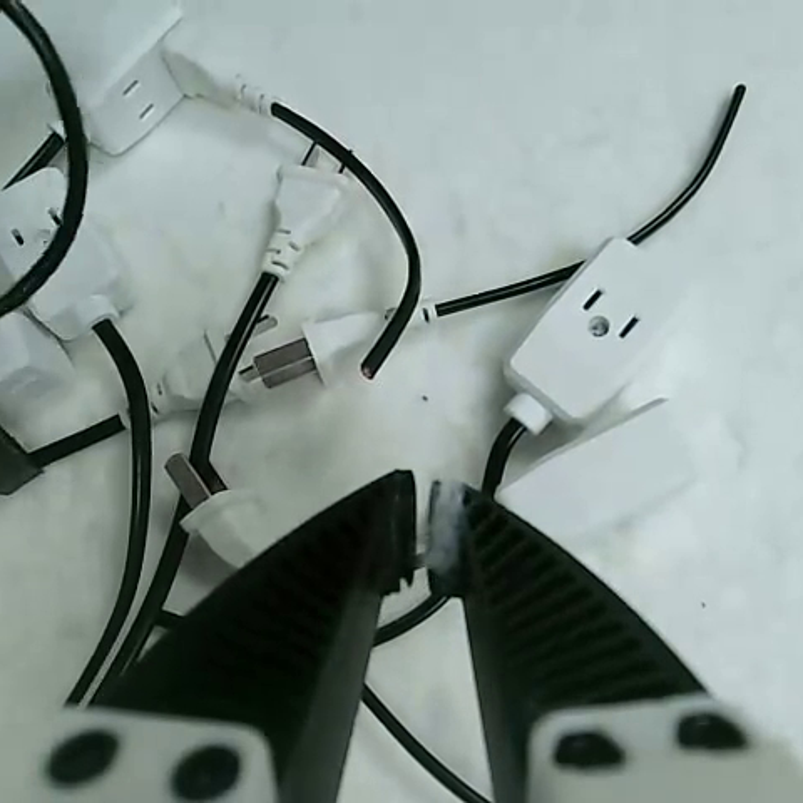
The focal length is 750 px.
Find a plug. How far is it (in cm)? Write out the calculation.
Position in the image: (598, 330)
Edges: (525, 426), (655, 256)
Apparent size = √((655 − 525)² + (426 − 256)²) = 214 px
Actual size ≈ 6.0 cm
Depth = focal length × actual size ÷ apparent size = 750 × 6.0 ÷ 214 = 21.0 cm
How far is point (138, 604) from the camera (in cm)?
20.8
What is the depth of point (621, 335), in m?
0.20
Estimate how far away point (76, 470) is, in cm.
22.4
